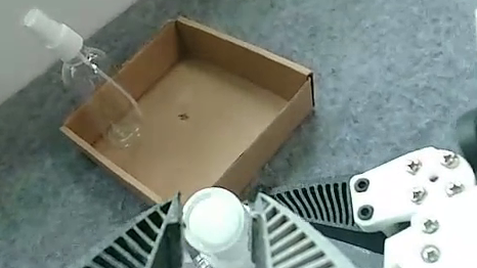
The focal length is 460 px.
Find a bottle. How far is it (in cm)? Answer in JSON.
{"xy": [118, 115], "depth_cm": 42.2}
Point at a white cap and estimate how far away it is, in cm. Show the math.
Location: (56, 35)
Edges: (43, 44), (61, 23)
Size in the image = √((61 − 43)² + (44 − 23)²) = 28 px
Actual size ≈ 1.9 cm
Distance from the camera = focal length × actual size / size in the image = 460 × 1.9 / 28 = 31.2 cm
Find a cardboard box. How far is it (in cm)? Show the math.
Location: (220, 99)
Edges: (128, 185), (249, 45)
Size in the image = √((249 − 128)² + (185 − 45)²) = 185 px
Actual size ≈ 15.5 cm
Distance from the camera = focal length × actual size / size in the image = 460 × 15.5 / 185 = 38.5 cm
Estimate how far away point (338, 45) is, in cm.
41.9
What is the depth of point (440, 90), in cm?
36.4
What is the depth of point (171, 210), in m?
0.13
